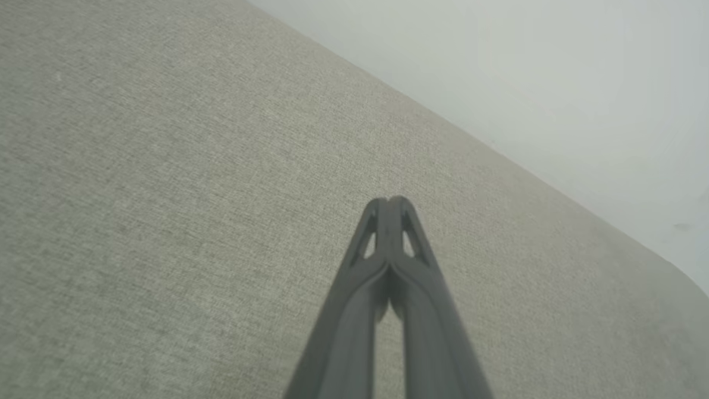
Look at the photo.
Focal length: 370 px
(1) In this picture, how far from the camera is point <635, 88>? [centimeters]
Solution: 55.3 centimetres
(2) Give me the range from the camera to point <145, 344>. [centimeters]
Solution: 16.8 centimetres
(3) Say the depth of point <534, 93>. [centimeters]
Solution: 59.3 centimetres
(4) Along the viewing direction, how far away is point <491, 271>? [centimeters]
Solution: 29.3 centimetres
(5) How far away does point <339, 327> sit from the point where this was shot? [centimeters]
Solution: 6.7 centimetres
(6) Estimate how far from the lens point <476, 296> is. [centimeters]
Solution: 26.7 centimetres
